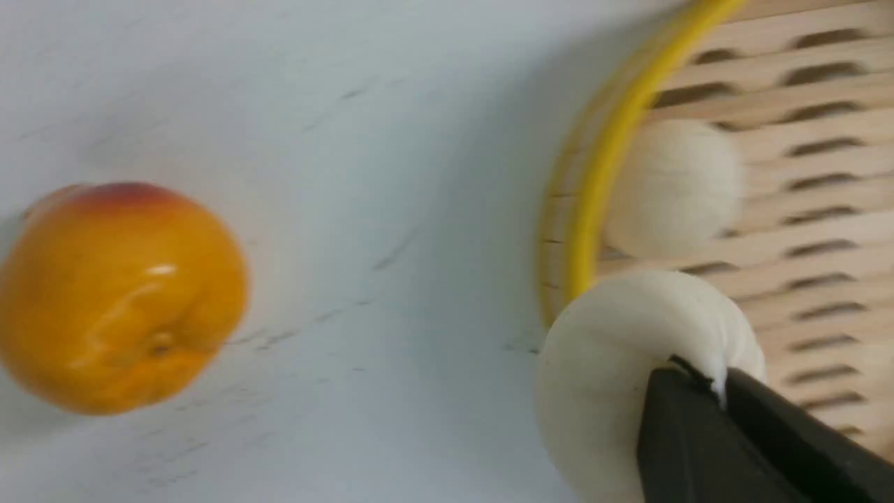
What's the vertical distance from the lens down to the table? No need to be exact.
27 centimeters
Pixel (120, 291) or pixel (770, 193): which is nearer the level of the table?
pixel (770, 193)
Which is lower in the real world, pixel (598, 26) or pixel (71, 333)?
pixel (598, 26)
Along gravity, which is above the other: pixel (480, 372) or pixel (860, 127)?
pixel (860, 127)
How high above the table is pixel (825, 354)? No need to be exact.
2 centimeters
